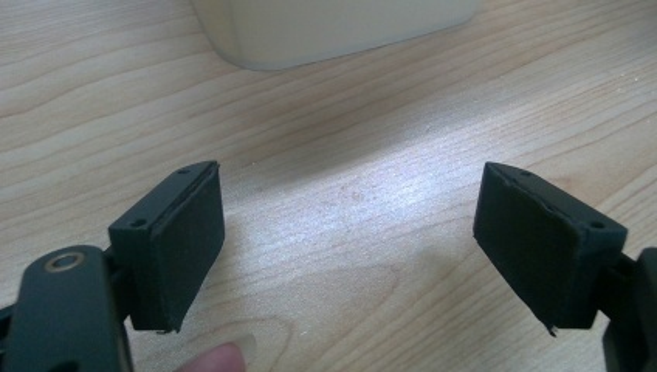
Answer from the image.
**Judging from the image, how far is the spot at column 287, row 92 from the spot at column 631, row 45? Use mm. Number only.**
178

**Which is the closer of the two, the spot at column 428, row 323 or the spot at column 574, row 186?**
spot at column 428, row 323

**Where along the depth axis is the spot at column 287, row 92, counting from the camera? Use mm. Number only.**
142

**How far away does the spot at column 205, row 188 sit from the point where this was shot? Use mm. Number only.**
86

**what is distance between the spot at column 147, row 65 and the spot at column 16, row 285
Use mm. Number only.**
93

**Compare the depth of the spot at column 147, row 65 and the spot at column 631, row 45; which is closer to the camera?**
spot at column 147, row 65

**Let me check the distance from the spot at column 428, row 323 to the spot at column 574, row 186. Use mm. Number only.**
82

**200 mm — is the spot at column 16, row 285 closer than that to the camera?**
yes

